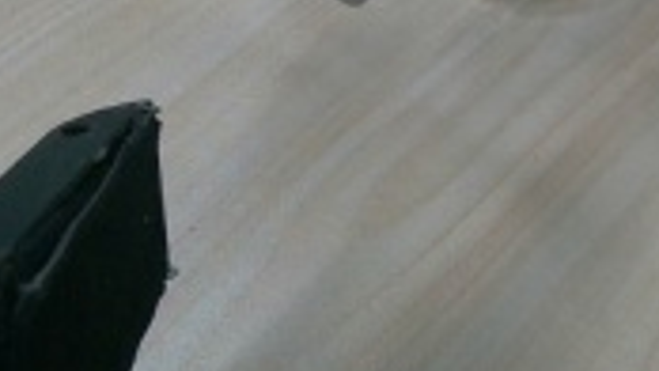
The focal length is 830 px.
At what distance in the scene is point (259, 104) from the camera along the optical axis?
0.155 m

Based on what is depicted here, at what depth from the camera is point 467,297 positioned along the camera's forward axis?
13.8cm

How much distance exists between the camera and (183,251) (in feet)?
0.464

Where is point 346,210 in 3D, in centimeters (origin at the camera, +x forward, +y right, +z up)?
(14.5, 0.3, -0.4)

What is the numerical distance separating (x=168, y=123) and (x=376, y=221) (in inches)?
1.67

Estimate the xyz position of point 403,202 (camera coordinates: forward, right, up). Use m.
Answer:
(0.145, 0.013, -0.003)

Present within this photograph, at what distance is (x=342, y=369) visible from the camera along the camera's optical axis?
0.434ft

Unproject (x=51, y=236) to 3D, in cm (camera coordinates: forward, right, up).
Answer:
(7.4, -2.4, -0.4)

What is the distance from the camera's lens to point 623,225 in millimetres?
143

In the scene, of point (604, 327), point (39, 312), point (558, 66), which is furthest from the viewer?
point (558, 66)

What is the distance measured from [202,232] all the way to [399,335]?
0.122 feet

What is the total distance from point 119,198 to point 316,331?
56 millimetres

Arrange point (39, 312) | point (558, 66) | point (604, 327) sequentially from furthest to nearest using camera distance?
point (558, 66) → point (604, 327) → point (39, 312)

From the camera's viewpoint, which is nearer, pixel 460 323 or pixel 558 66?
pixel 460 323

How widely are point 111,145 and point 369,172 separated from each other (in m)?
0.068

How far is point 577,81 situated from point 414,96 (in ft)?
0.107

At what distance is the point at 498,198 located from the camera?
0.478ft

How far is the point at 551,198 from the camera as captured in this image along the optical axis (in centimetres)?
14.6

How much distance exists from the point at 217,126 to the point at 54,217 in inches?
3.07

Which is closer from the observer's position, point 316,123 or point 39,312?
point 39,312

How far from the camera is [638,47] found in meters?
0.161

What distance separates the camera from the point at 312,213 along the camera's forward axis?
0.145m
